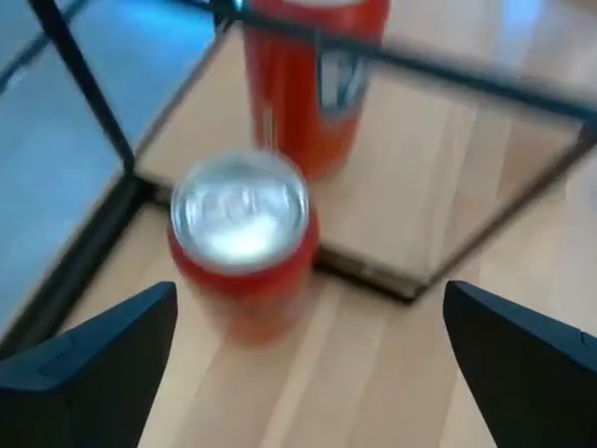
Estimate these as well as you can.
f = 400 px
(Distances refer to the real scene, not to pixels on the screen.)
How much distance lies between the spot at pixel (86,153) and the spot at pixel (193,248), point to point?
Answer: 1.350 m
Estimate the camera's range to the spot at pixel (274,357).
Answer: 0.250 m
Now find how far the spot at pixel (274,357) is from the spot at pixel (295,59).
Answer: 0.173 m
